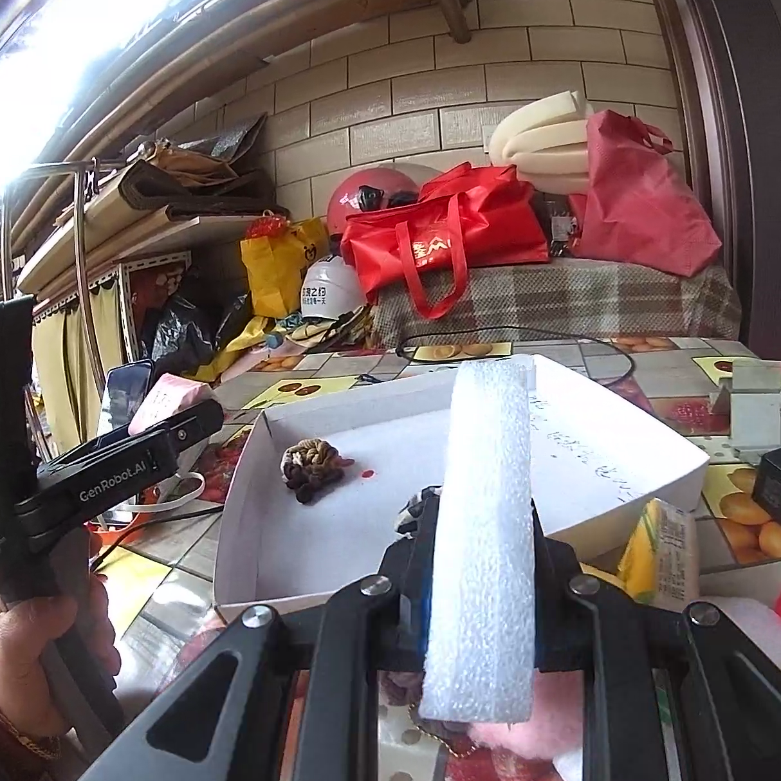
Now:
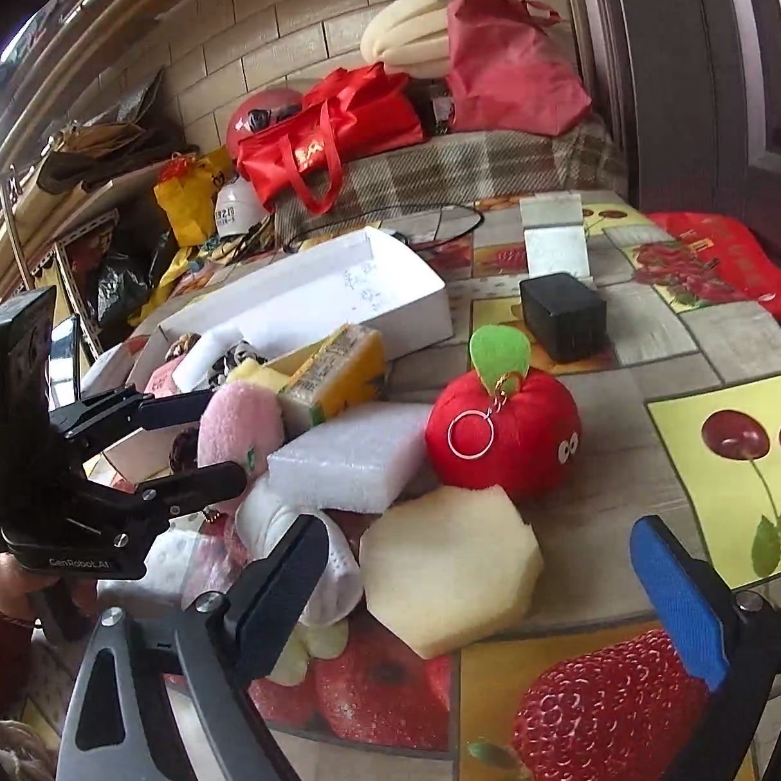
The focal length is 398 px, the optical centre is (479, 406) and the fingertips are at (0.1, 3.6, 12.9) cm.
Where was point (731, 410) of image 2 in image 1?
out of view
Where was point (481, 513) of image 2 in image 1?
out of view
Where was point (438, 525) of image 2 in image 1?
out of view
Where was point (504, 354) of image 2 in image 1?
out of view
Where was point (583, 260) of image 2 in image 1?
[777, 429]
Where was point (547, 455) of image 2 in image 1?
out of view
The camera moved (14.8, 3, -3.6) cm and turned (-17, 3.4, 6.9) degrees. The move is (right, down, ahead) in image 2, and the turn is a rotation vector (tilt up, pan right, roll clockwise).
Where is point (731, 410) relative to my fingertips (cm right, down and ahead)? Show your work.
Same point in image 1: out of view, so can't triangulate
Depth by eye: about 17.8 cm
Right of the camera: about 13.2 cm
Down from the camera: about 0.2 cm
From the fingertips = (right, down, depth) - fingertips = (13.2, 0.2, 17.8) - (0.1, 3.6, 12.9) = (13.1, -3.4, 4.9) cm
Between the fingers? no
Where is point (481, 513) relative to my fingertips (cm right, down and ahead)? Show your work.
Same point in image 1: out of view, so can't triangulate
Depth by eye: about 13.3 cm
Right of the camera = (x - centre x) * depth / focal length = (481 - 479) * 13.3 / 398 = 0.1 cm
Down from the camera = (y - centre y) * depth / focal length = (513 - 406) * 13.3 / 398 = 3.6 cm
From the fingertips = (right, down, depth) - fingertips = (0.1, 3.6, 13.3) - (0.1, 3.6, 12.9) = (0.0, 0.0, 0.4) cm
Between the fingers? yes
